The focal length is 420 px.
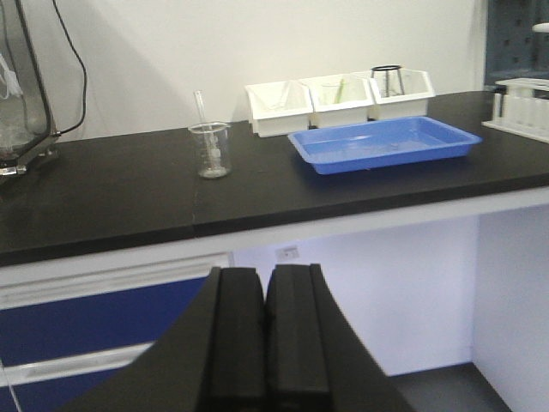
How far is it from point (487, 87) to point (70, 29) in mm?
1279

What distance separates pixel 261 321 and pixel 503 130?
995 mm

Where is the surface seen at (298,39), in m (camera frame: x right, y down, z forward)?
(0.107, -0.452, 1.289)

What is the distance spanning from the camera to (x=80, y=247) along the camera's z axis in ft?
2.081

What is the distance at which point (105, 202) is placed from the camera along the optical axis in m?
0.770

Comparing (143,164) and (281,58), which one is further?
(281,58)

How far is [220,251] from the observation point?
0.674 metres

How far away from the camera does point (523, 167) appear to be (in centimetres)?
71.7

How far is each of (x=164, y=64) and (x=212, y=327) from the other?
50.25 inches

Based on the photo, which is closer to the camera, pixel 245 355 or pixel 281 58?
pixel 245 355

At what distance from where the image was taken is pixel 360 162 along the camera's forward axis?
76.6cm

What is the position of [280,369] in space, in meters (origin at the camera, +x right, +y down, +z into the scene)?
(0.003, 0.034, 0.080)

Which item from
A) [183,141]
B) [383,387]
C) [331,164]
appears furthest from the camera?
[183,141]

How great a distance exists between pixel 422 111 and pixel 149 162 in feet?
2.339

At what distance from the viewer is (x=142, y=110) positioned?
4.282ft

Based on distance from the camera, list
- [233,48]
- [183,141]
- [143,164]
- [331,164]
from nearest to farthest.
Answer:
[331,164], [143,164], [183,141], [233,48]

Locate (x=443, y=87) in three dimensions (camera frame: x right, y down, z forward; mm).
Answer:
(588, -326, 1390)

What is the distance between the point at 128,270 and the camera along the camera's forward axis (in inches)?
26.55

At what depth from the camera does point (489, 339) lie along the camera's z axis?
1.166 m

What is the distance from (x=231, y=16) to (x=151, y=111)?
14.57 inches

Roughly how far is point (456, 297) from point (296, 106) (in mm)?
704

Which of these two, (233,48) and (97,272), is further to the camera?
(233,48)

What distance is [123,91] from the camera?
4.202 feet
